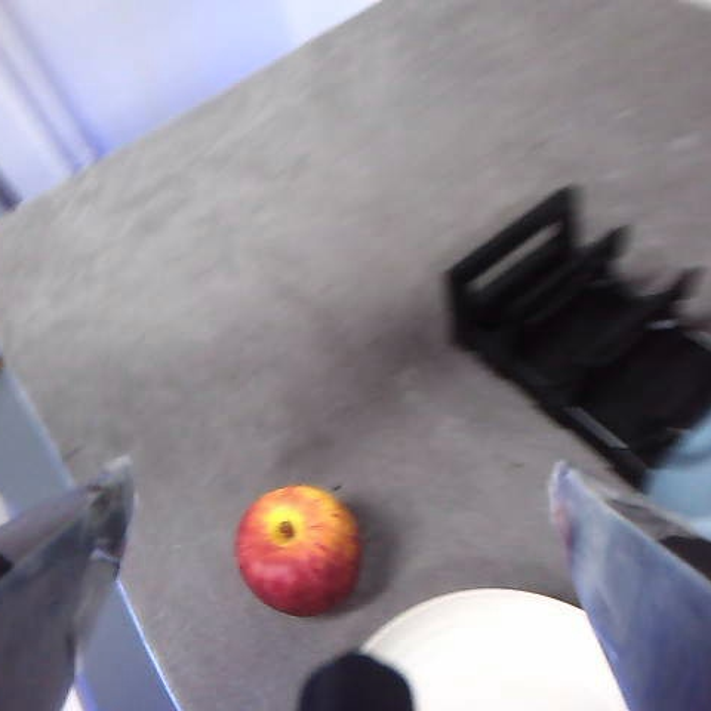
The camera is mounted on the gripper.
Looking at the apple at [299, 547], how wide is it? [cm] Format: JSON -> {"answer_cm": 7.3}
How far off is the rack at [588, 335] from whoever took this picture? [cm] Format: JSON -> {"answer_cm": 46.8}
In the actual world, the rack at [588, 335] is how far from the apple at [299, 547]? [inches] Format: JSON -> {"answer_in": 9.8}
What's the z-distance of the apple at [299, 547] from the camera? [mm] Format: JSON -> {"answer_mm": 376}
